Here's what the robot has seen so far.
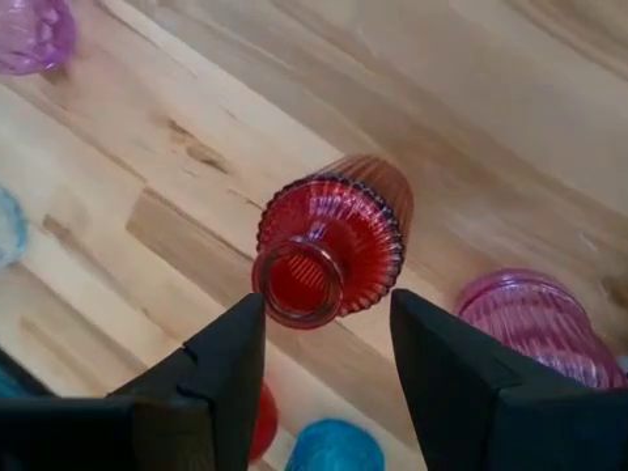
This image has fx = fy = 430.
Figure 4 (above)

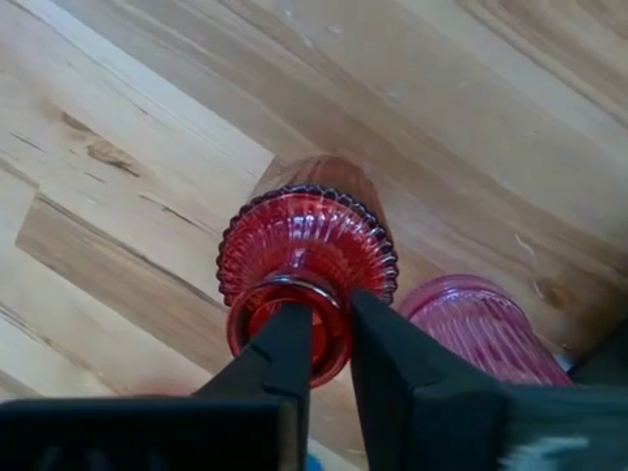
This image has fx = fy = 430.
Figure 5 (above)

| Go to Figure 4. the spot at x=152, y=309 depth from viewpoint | 12 inches |
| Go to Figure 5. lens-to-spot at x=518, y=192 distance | 8 inches |
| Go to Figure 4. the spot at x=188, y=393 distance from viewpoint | 2 inches |
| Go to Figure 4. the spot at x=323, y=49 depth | 9 inches |
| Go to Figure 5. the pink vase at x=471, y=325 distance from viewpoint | 7 inches |
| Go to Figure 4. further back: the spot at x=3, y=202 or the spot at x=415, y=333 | the spot at x=3, y=202 |
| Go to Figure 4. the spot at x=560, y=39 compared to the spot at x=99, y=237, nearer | the spot at x=560, y=39 |
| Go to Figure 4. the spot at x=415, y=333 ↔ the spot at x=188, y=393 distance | 2 inches |
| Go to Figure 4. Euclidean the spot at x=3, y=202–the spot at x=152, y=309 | 6 inches |
